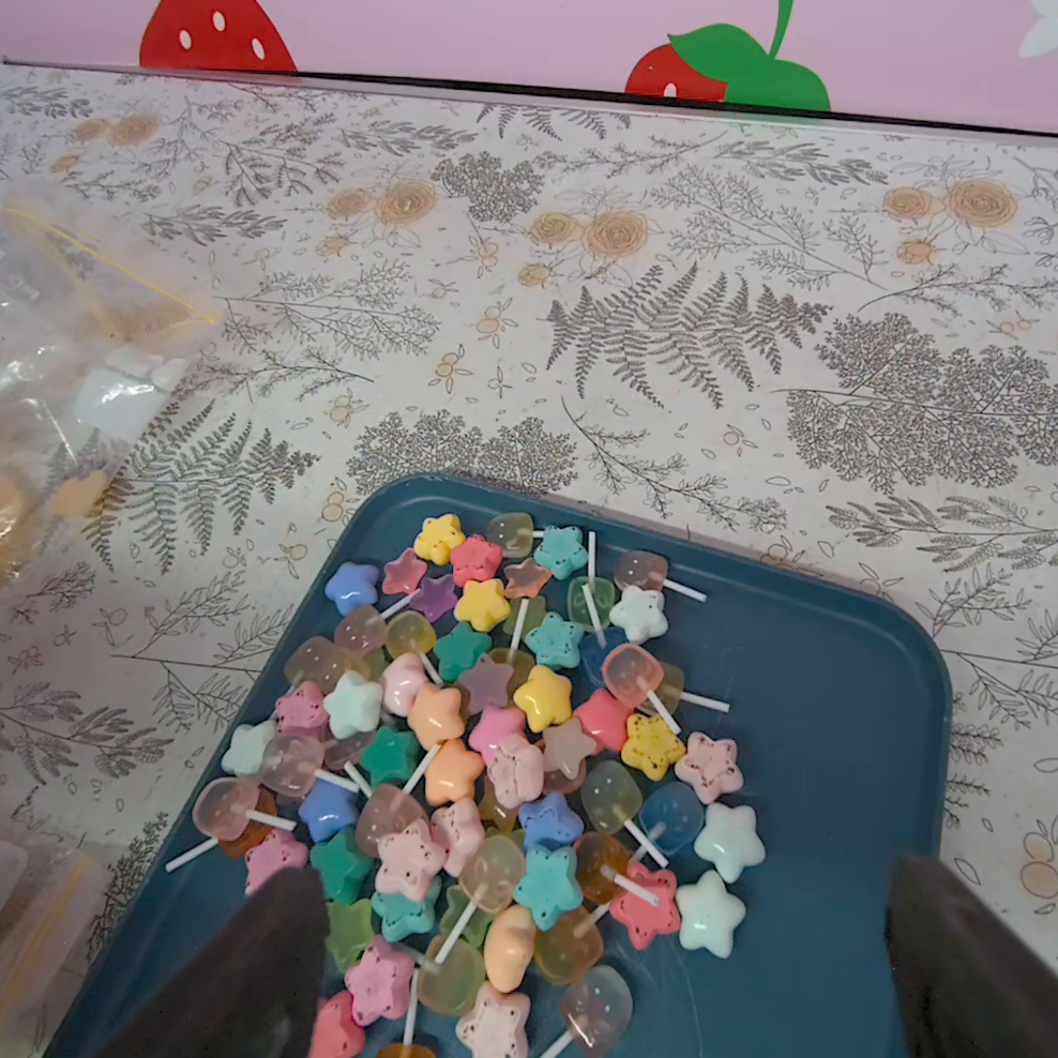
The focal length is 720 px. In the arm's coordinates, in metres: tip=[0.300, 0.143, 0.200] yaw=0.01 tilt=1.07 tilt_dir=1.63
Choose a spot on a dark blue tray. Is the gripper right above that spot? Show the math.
Dark blue tray: at (761, 1033)
Where the gripper would land: (655, 989)
Gap right in the image ≈ 0.035 m
Gap up in the image ≈ -0.011 m
Image right, in the arm's axes = (cos(yaw), sin(yaw)) = (cos(0.01), sin(0.01)) = (1.000, 0.010)
Image up, in the arm's axes = (-sin(yaw), cos(yaw)) = (-0.010, 1.000)
Move = gap right * image right + gap up * image up = 0.035 * (1.000, 0.010) + (-0.011) * (-0.010, 1.000) = (0.035, -0.011) m
Target = tip + move = (0.300, 0.143) + (0.035, -0.011) = (0.335, 0.132) m
Distance to move = sqrt(0.035^2 + (-0.011)^2) = 0.037 m
Lined up (within 0.02 m)? 0.037 >= 0.02, so no
